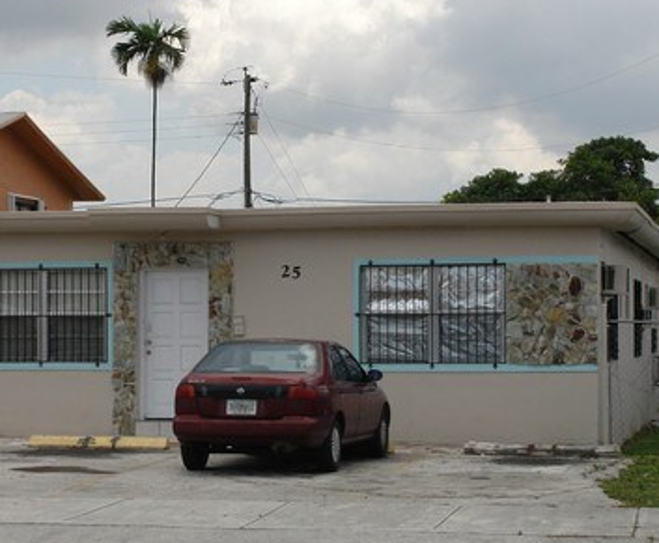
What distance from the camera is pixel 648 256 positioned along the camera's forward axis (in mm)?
25499

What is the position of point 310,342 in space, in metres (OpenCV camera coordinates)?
(-0.22, 0.82, 16.53)

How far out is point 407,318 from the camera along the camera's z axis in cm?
1970

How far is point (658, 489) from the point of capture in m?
14.6

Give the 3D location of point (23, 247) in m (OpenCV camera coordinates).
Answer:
(-4.47, -0.36, 20.74)

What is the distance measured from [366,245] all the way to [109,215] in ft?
11.7

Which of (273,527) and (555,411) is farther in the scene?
(555,411)

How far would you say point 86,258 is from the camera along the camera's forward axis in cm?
2050

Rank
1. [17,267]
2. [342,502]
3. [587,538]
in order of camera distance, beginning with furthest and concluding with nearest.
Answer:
[17,267] → [342,502] → [587,538]

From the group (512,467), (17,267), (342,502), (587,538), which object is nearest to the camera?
(587,538)

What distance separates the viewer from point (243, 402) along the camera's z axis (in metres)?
15.8

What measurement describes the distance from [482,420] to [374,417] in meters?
2.18

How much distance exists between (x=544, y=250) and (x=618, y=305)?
89.5 inches

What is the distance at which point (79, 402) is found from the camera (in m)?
20.4

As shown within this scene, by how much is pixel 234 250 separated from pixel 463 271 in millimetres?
3262

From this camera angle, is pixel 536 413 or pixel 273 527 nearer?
pixel 273 527

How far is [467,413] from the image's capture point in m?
19.3

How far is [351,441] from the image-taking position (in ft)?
55.9

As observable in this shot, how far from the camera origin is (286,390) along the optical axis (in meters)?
15.8

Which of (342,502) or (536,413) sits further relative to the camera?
(536,413)

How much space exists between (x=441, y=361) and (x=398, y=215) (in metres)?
2.09

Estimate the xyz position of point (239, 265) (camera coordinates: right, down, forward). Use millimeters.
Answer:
(-1267, -79, 20170)

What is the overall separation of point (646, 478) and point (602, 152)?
4718 centimetres
